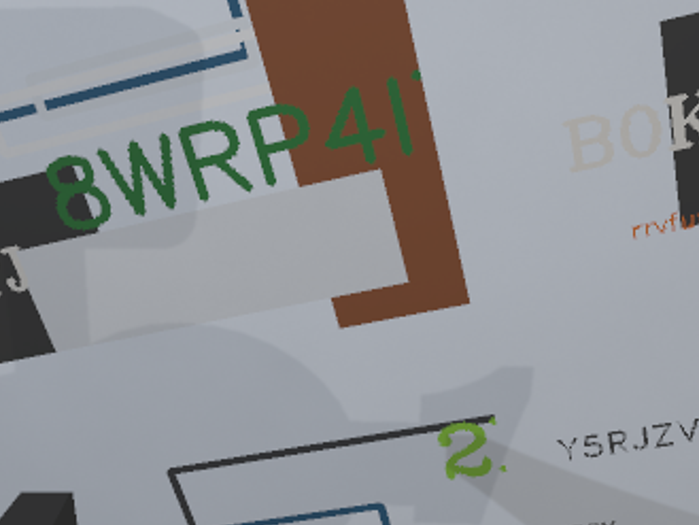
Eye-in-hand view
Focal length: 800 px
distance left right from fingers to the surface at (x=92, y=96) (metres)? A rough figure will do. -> Close to 0.05 metres to the left.
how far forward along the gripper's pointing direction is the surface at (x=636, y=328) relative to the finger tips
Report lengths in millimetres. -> Looks like 62 millimetres.
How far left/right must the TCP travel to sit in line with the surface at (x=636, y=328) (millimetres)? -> Should be 53 millimetres to the right.
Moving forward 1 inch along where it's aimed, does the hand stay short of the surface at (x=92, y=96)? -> Yep
